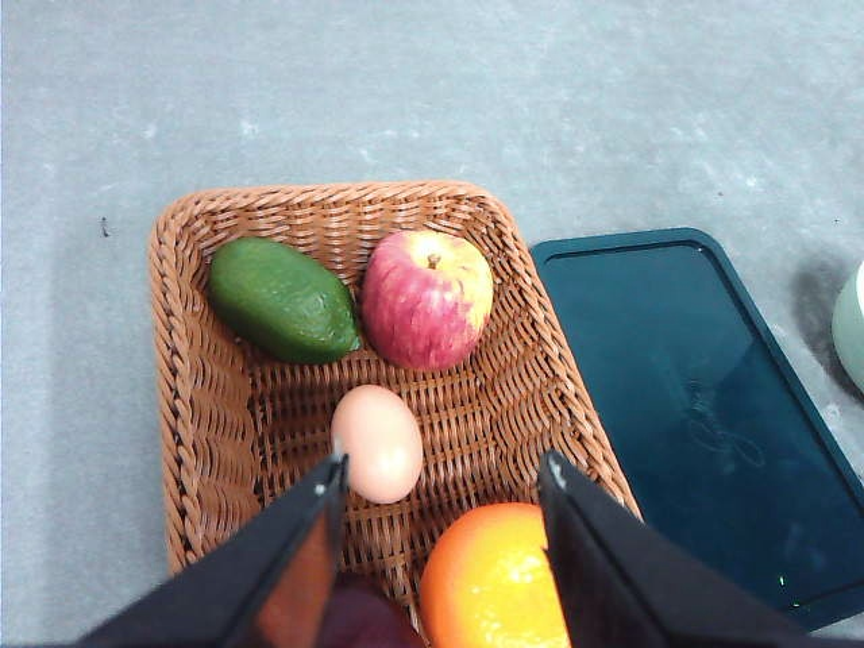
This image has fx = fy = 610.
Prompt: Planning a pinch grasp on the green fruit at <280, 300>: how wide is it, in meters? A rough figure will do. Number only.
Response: 0.05

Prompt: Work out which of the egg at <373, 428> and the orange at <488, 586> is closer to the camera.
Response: orange

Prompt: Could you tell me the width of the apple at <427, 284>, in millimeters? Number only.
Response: 68

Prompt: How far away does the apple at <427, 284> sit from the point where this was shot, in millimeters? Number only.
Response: 302

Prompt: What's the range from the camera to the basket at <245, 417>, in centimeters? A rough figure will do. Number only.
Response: 31

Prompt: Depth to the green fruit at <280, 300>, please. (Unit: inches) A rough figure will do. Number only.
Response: 12

